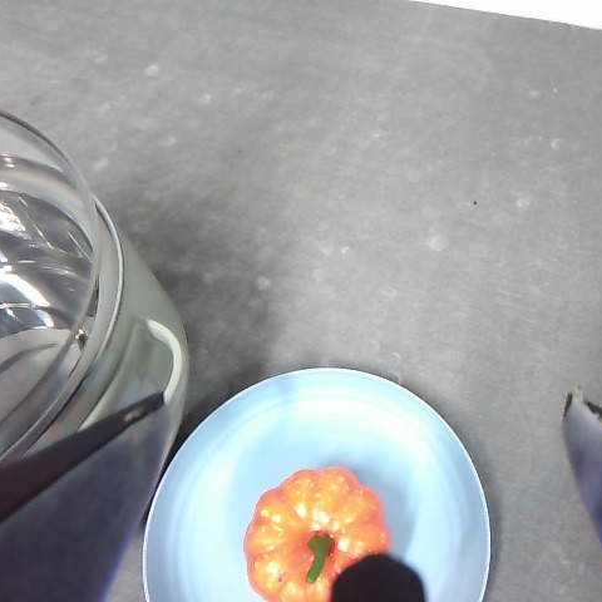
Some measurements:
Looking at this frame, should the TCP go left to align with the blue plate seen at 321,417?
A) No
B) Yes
B) Yes
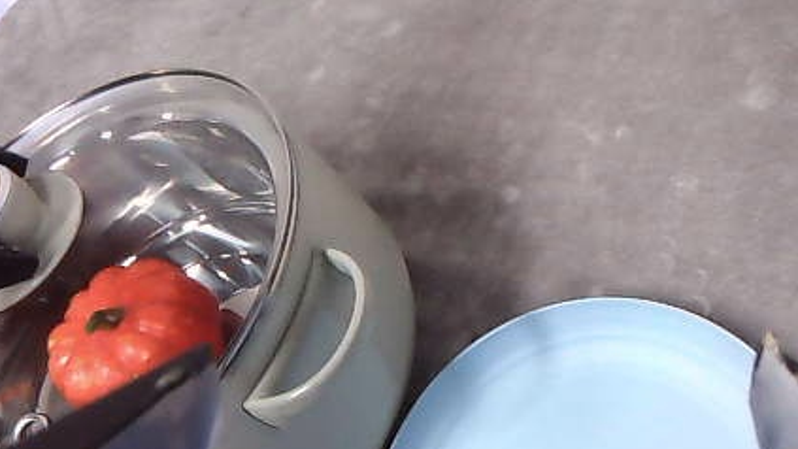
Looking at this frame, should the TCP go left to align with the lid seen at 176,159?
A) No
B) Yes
B) Yes
